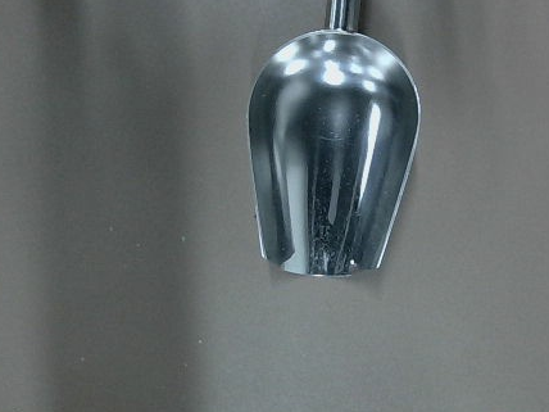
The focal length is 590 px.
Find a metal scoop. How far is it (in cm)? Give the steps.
Pixel: (335, 102)
Endpoints: (267, 65), (403, 65)
Span in the image = 403 - 267 = 136 px
Real span ≈ 7.5 cm
Depth = focal length × real span / span in the image = 590 × 7.5 / 136 = 32.5 cm
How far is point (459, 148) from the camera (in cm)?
37.7
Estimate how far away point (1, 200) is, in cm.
35.5
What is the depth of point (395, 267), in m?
0.37
